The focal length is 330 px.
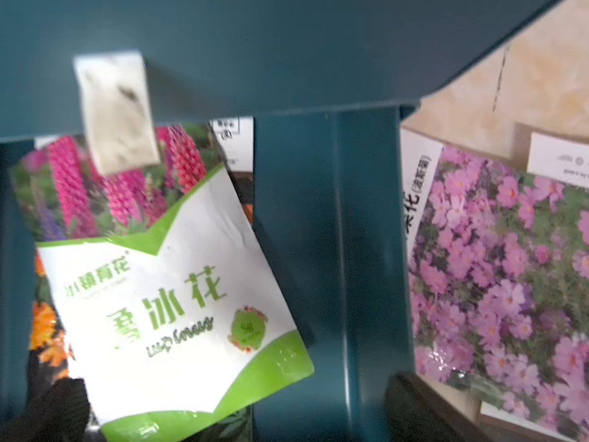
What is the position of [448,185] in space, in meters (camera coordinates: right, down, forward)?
(0.082, -0.019, 0.205)

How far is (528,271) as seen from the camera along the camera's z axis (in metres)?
0.20

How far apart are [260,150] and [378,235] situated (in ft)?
0.24

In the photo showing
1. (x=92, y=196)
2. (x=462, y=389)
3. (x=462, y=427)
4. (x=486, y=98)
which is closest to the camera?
(x=462, y=427)

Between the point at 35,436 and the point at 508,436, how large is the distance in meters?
0.21

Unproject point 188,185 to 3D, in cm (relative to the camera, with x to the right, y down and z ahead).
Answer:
(-5.6, -1.8, 16.7)

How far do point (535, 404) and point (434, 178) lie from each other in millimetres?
114

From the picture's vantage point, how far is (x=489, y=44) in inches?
3.72

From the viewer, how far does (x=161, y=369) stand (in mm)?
157

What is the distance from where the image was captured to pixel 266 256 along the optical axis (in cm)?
18.0

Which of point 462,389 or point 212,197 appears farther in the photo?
point 462,389

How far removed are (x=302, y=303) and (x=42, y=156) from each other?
0.15 meters

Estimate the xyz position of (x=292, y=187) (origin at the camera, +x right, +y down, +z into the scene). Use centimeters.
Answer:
(-0.3, -1.7, 18.7)

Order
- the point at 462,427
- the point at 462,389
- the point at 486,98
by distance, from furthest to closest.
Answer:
the point at 486,98
the point at 462,389
the point at 462,427

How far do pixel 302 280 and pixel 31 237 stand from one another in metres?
0.14

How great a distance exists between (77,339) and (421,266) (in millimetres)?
181

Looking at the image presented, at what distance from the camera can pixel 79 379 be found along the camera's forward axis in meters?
0.10

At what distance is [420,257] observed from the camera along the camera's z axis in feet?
0.65

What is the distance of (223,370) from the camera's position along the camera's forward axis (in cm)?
16.3

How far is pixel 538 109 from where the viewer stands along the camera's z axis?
0.22 metres

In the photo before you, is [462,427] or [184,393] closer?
[462,427]

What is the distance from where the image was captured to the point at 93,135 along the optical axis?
58 mm

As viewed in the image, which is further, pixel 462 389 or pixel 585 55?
pixel 585 55
